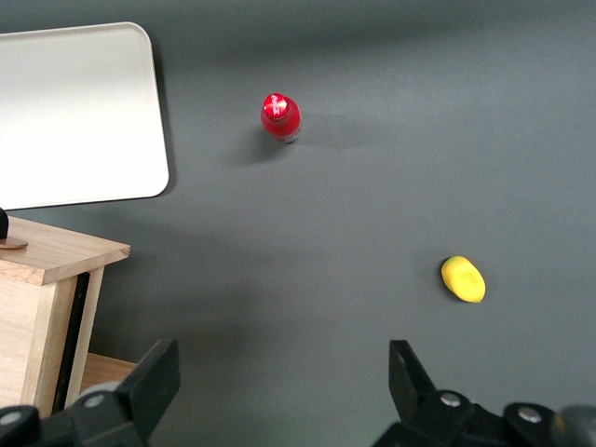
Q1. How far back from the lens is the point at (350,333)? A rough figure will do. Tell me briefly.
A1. The depth of the point at (350,333) is 63 cm.

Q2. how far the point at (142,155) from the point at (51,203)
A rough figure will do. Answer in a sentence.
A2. Taking depth into account, the point at (142,155) and the point at (51,203) are 18 cm apart.

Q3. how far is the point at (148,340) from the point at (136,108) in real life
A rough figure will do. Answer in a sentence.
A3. The point at (136,108) and the point at (148,340) are 40 cm apart.

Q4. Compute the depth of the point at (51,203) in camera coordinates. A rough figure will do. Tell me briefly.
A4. The scene depth at the point at (51,203) is 60 cm.

